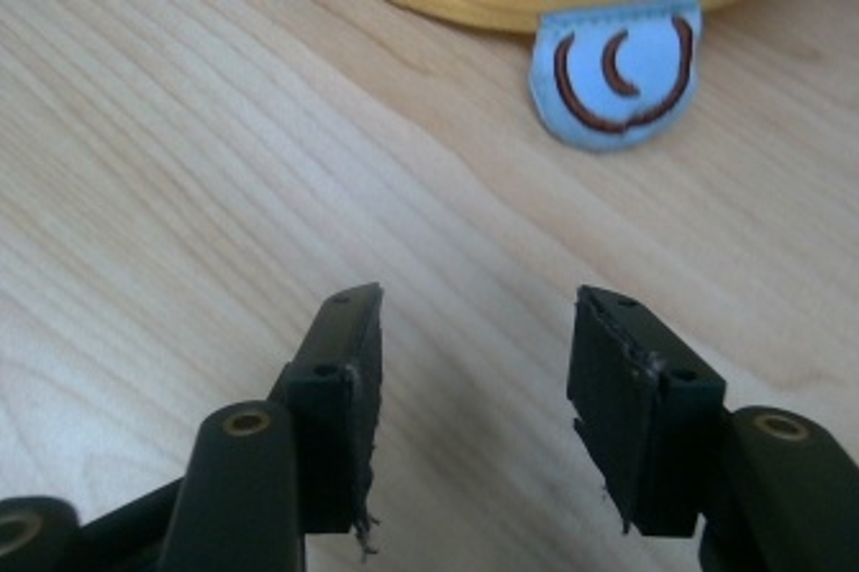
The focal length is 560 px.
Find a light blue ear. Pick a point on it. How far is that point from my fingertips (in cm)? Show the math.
Where the fingertips would meet: at (466, 339), depth ≈ 11.2 cm
Light blue ear: at (614, 80), depth ≈ 14.6 cm
Forward = object depth - fingertip depth = 14.6 - 11.2 = 3.4 cm
Right of the fingertips ≈ 4.2 cm
Down from the fingertips ≈ -6.6 cm
Straight-line distance = sqrt(forward^2 + right^2 + down^2) = sqrt(3.4^2 + 4.2^2 + (-6.6)^2) = 8.5 cm
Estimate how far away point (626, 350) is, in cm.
8.1
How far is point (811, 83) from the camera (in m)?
0.176
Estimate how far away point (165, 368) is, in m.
0.126
